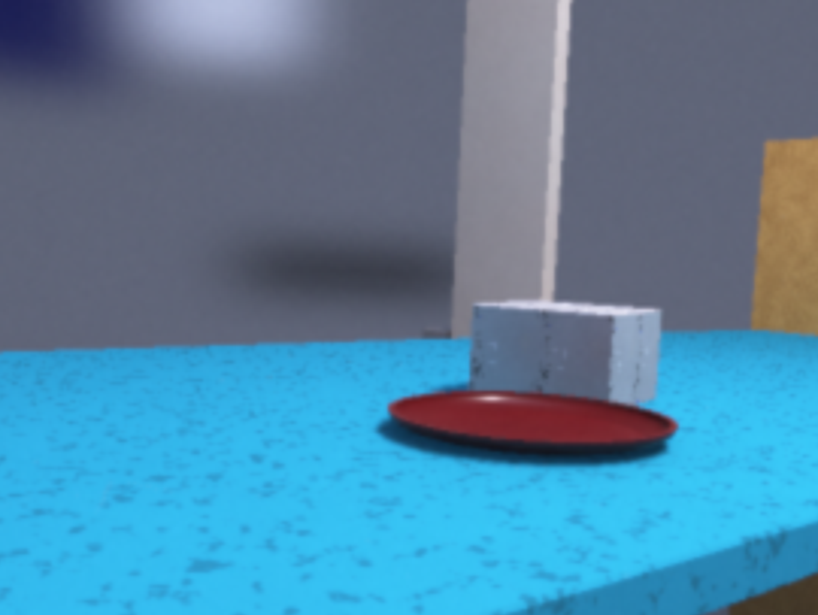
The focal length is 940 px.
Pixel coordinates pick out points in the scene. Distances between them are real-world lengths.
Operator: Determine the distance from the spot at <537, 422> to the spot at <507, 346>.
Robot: approximately 4.8 inches
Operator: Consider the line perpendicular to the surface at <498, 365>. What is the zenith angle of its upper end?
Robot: approximately 90 degrees
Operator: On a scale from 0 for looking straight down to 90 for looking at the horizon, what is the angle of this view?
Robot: approximately 87 degrees
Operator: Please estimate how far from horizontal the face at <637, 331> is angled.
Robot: approximately 90 degrees
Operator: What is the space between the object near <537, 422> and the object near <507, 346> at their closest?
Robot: approximately 0.8 inches
